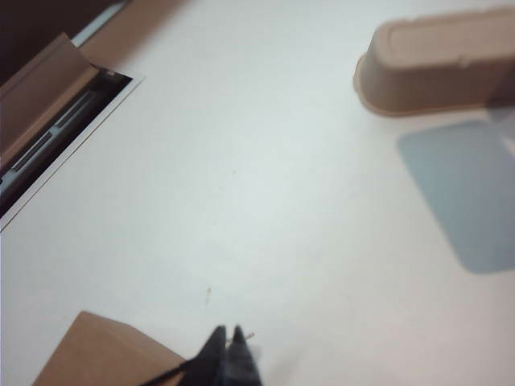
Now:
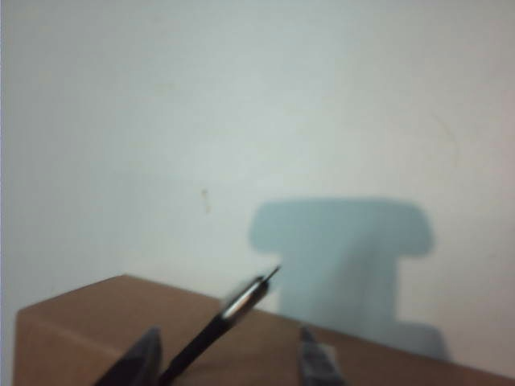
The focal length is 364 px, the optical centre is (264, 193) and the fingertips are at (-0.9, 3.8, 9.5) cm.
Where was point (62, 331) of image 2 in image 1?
[111, 332]
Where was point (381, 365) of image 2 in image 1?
out of view
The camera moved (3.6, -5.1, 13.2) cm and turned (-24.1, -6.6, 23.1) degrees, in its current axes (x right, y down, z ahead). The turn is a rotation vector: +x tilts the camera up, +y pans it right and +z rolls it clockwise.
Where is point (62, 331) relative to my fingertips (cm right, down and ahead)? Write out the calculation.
Match in image 1: (111, 332)
Lens distortion: small
Without the rotation = (111, 332) rotated by (24.1, 6.6, -23.1) degrees = (198, 209)
Shift in x = 198 - 62 = 136 px
Pixels from centre = 198 - 264 = -66 px
Depth = (focal length * move right - pixels from centre * move ahead) / shift = (364 * 3.6 - (-66) * 13.2) / 136 = (1310.4 - (-871.2)) / 136 = 2181.6 / 136 = 16.0 cm
Right of the camera = (x - centre x) * depth / focal length = (62 - 264) * 16.0 / 364 = -8.9 cm
Down from the camera = (y - centre y) * depth / focal length = (331 - 193) * 16.0 / 364 = 6.1 cm
Offset = (right, down, depth) - fingertips = (-8.9, 6.1, 16.0) - (-0.9, 3.8, 9.5) = (-8.0, 2.3, 6.5) cm
If I closed now, would that point be between the fingertips? no
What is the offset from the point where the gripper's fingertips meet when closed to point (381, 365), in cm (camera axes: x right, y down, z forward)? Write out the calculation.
Match in image 1: out of view, so can't triangulate
Depth: about 14.8 cm
Right of the camera = (x - centre x) * depth / focal length = (381 - 264) * 14.8 / 364 = 4.8 cm
Down from the camera = (y - centre y) * depth / focal length = (365 - 193) * 14.8 / 364 = 7.0 cm
Offset = (right, down, depth) - fingertips = (4.8, 7.0, 14.8) - (-0.9, 3.8, 9.5) = (5.7, 3.2, 5.3) cm
If I closed now, would that point be between the fingertips? no
